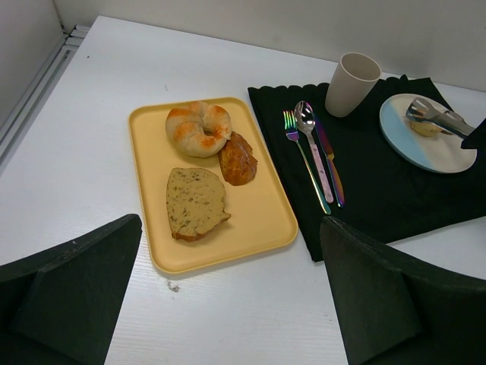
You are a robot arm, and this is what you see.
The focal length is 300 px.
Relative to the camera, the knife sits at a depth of 547 mm.
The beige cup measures 70 mm across.
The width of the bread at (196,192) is 83 mm.
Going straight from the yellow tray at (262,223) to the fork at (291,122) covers 215 mm.
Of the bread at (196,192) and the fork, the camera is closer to the bread.
